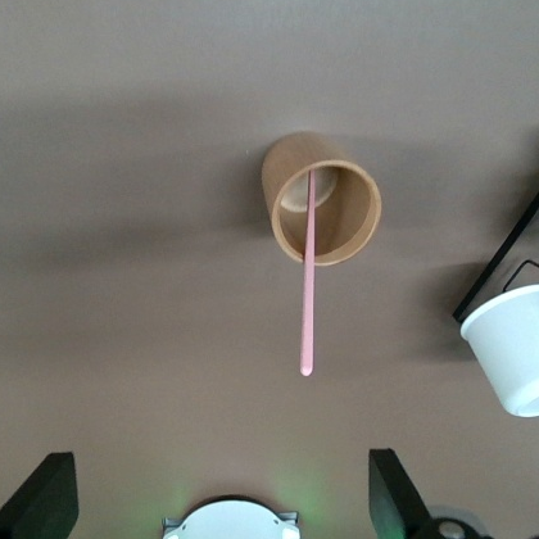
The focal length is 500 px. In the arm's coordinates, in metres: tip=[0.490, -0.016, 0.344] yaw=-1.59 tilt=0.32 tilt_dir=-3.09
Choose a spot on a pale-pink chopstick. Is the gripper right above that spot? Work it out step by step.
Pale-pink chopstick: pixel (307, 350)
Going straight down, the gripper lands at: (232, 184)
Error right in the picture ≈ 0.050 m
Error up in the picture ≈ -0.067 m
Picture right, in the arm's axes = (cos(yaw), sin(yaw)) = (cos(-1.59), sin(-1.59)) = (-0.019, -1.000)
Picture up, in the arm's axes = (-sin(yaw), cos(yaw)) = (1.000, -0.019)
Move = error right * picture right + error up * picture up = 0.050 * (-0.019, -1.000) + (-0.067) * (1.000, -0.019) = (-0.068, -0.049) m
Goal = tip + move = (0.490, -0.016) + (-0.068, -0.049) = (0.422, -0.065) m
Length of the move = sqrt((-0.068)^2 + (-0.049)^2) = 0.084 m
Lined up (within 0.02 m)? 0.084 >= 0.02, so no
